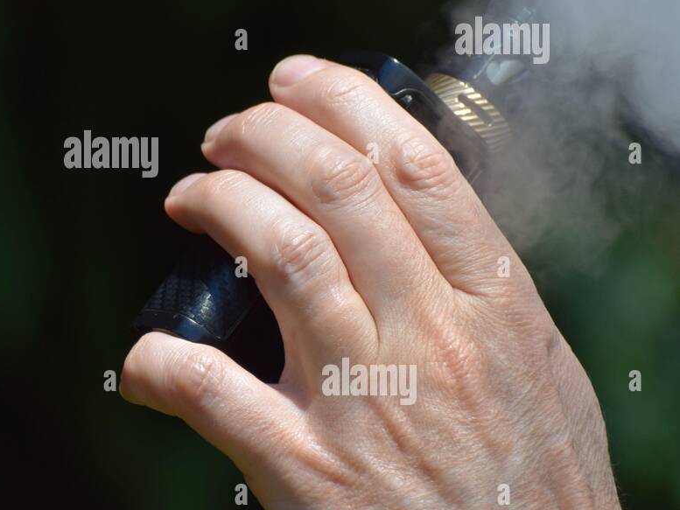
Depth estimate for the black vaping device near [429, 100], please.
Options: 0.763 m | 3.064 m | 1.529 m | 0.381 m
0.381 m
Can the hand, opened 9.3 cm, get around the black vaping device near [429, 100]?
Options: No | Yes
Yes
